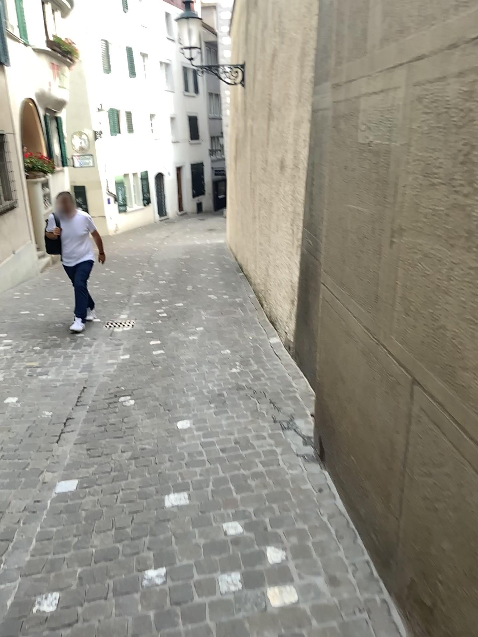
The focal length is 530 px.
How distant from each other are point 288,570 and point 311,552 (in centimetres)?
13

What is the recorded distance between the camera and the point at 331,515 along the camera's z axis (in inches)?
91.8

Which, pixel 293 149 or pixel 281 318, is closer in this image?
pixel 293 149

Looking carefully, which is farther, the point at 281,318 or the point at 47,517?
the point at 281,318

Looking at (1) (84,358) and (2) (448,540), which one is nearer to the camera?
(2) (448,540)

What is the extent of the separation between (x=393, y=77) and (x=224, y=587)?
186cm

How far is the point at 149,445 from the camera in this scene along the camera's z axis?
313 centimetres

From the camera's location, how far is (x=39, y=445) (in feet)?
10.6

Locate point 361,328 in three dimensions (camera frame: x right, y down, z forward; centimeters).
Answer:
(48, 7, 207)

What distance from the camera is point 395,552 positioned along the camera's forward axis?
1761 millimetres

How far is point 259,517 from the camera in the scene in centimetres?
236

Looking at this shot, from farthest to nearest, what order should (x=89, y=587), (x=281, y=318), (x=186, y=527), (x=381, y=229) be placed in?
(x=281, y=318) → (x=186, y=527) → (x=89, y=587) → (x=381, y=229)

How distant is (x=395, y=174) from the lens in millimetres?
1652

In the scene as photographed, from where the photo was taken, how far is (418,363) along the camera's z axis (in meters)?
1.55

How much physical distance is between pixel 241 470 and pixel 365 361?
3.55 feet

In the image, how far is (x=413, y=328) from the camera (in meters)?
1.58

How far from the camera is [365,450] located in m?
2.06

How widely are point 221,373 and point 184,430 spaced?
1.02 m

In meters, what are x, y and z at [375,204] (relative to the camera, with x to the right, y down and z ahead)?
(0.48, -0.37, 1.84)

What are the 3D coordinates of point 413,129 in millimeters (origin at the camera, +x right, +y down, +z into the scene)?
(503, -523, 1518)

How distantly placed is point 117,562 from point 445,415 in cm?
148

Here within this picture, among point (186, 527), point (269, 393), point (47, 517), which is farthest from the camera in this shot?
point (269, 393)

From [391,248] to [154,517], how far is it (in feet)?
5.27
